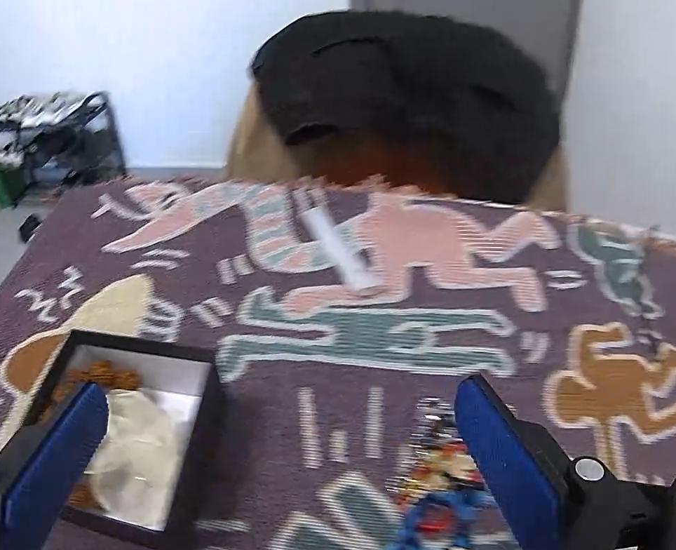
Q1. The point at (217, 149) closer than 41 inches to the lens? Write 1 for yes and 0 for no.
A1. 0

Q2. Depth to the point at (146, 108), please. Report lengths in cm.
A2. It's about 162.6 centimeters away.

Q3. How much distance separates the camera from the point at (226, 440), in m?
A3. Depth: 0.261 meters.

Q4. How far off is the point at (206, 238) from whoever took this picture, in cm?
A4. That's 41.1 centimeters.

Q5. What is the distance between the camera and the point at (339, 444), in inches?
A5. Approximately 10.5 inches.

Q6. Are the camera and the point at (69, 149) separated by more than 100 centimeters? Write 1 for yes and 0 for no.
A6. 1

